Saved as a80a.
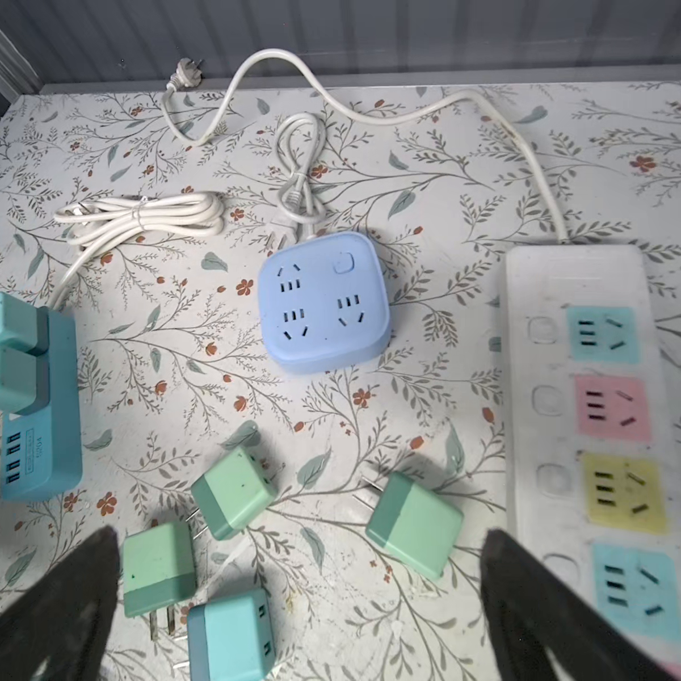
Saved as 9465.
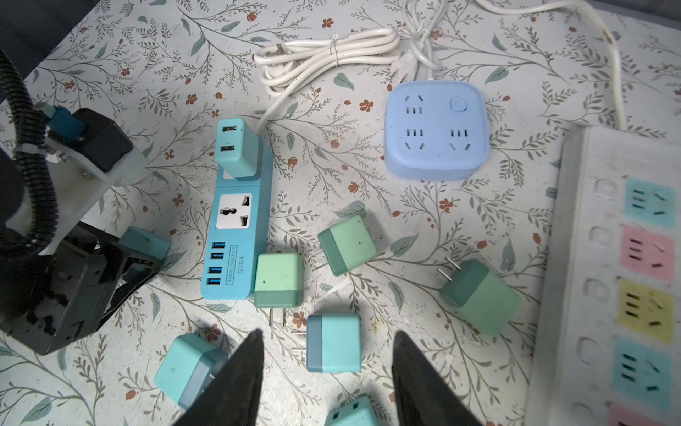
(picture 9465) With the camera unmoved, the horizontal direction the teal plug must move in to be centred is left.
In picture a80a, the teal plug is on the left.
